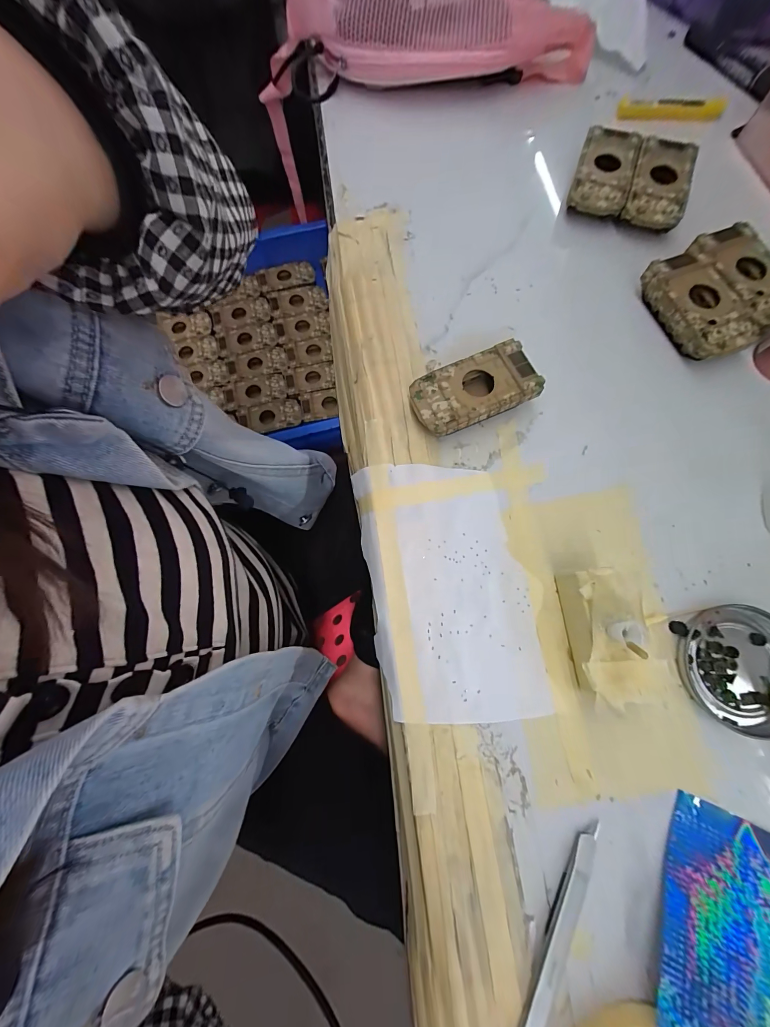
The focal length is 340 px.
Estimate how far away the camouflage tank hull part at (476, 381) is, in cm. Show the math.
Edge pixels: (414, 414), (531, 365)
Real span parallel to the image plane: about 10.3 cm
Span in the image = sqrt((531 - 414)^2 + (414 - 365)^2) = 127 px
Depth = focal length * real span / span in the image = 340 * 10.3 / 127 = 27.6 cm
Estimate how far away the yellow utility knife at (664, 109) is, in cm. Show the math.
Edge pixels: (616, 109), (724, 109)
Real span parallel to the image plane: about 11.4 cm
Span in the image = 724 - 616 = 108 px
Depth = focal length * real span / span in the image = 340 * 11.4 / 108 = 35.9 cm
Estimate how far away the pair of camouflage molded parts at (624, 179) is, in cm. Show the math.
Edge pixels: (577, 164), (689, 191)
Real span parallel to the image plane: about 11.0 cm
Span in the image = sqrt((689 - 577)^2 + (191 - 164)^2) = 115 px
Depth = focal length * real span / span in the image = 340 * 11.0 / 115 = 32.5 cm
